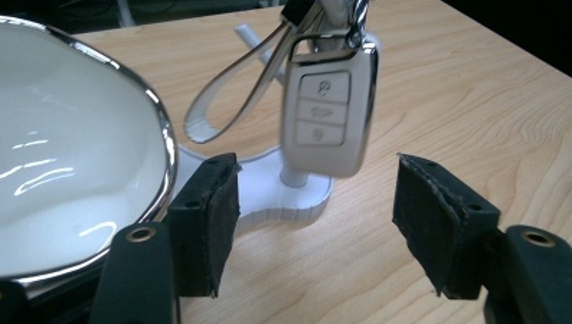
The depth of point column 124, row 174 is 7.6 inches.
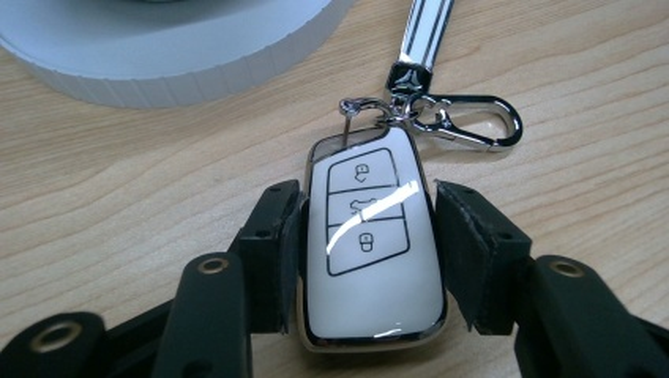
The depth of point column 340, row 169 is 4.0 inches.
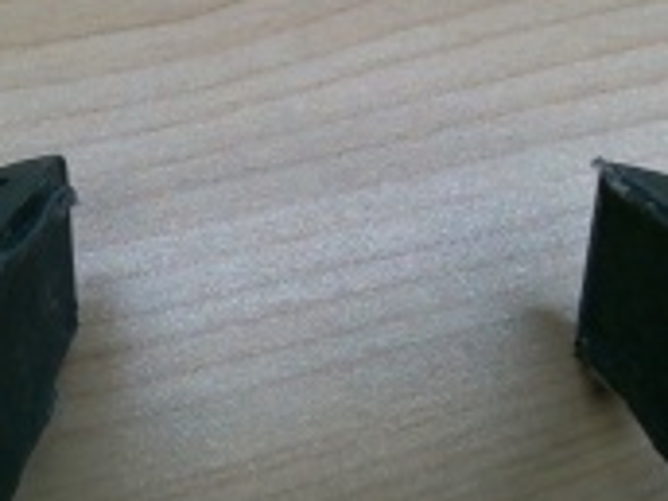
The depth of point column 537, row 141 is 4.9 inches.
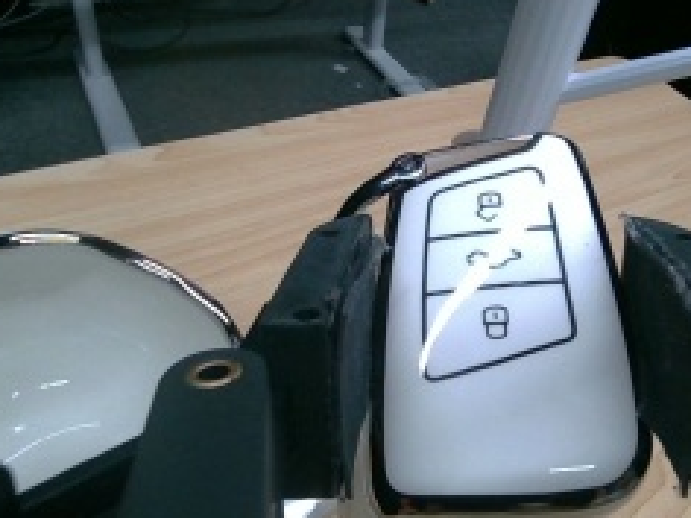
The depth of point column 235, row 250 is 15.0 inches.
